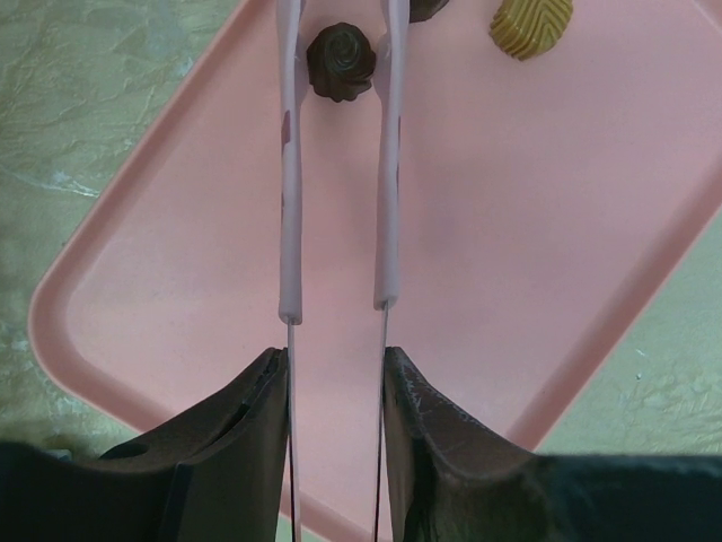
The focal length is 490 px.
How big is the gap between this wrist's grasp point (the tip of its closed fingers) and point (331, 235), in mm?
76

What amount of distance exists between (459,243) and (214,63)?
0.127 meters

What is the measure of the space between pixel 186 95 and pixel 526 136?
0.145 m

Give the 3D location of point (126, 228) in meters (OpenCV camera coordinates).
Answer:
(-0.096, -0.017, 0.199)

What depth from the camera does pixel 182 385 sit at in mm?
212

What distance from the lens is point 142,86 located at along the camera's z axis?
0.194 m

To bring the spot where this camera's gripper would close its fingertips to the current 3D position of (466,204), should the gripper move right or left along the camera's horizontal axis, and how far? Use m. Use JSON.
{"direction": "right", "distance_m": 0.055}

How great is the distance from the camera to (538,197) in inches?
8.76

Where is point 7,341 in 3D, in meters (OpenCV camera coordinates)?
(-0.148, 0.029, 0.201)

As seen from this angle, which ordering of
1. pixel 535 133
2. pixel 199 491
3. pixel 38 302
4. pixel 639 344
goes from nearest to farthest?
pixel 199 491 → pixel 38 302 → pixel 535 133 → pixel 639 344

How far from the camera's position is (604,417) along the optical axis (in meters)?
0.247

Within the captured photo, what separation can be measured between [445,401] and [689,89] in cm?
21.6

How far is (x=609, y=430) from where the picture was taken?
0.249 meters

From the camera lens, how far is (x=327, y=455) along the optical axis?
0.226 metres

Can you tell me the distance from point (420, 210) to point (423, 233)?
0.40 inches

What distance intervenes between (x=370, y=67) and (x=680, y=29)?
0.149m

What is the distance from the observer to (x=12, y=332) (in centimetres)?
20.0

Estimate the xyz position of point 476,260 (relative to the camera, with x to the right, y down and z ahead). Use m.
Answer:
(0.053, -0.005, 0.223)

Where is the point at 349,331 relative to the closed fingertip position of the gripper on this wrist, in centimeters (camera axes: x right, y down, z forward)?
(0.2, 0.1, 7.1)

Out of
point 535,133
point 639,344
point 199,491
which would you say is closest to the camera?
point 199,491

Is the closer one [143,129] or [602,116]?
[143,129]

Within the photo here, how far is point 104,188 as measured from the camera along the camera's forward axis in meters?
0.197

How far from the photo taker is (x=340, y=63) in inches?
7.00

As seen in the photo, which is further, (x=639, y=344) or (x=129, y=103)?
(x=639, y=344)

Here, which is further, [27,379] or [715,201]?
[715,201]

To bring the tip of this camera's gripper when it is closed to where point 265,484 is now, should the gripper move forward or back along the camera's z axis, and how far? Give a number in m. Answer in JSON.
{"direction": "back", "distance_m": 0.052}

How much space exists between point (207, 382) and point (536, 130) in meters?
0.185
